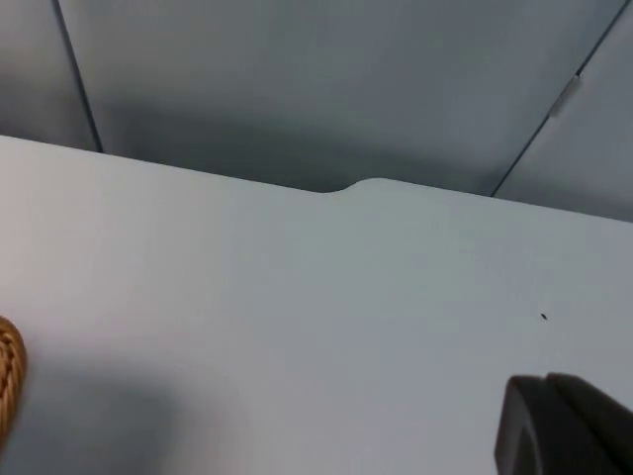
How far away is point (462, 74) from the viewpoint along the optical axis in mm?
484

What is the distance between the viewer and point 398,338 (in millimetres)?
491

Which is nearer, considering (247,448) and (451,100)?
(247,448)

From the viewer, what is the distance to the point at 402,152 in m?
0.578

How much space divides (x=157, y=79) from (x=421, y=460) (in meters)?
0.391

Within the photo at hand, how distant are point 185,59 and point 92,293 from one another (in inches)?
8.35

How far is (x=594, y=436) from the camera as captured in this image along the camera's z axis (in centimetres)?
9.3

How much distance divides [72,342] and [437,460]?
285 mm

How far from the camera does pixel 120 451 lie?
421mm

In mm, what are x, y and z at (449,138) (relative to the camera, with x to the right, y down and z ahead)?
(122, -106, 551)

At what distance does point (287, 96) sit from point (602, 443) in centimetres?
48.0

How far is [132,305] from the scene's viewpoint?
1.558 ft

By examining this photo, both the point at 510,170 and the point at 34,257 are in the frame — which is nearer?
the point at 34,257

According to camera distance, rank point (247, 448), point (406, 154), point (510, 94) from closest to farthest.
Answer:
point (247, 448) < point (510, 94) < point (406, 154)

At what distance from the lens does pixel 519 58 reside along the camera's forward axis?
462mm

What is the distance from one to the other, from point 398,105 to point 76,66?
0.292 m

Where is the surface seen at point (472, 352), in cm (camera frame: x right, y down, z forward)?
(12.8, 8.0, 49.4)

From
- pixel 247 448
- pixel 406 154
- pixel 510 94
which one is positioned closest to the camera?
pixel 247 448

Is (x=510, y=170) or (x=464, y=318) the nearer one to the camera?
(x=464, y=318)

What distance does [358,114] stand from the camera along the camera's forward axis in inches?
21.31

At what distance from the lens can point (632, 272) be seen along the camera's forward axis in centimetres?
55.7

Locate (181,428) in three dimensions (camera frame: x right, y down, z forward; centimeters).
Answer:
(-9.6, 12.5, 43.4)

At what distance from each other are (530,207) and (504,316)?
0.124 meters
